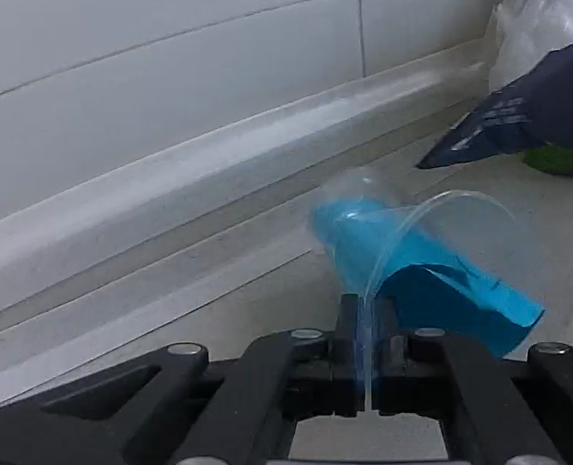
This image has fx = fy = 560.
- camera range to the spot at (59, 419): 7cm
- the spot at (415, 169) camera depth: 29cm
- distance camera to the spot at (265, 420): 7cm
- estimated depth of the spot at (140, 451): 7cm
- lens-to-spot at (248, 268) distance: 24cm
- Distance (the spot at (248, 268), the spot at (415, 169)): 11cm
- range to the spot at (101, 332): 22cm
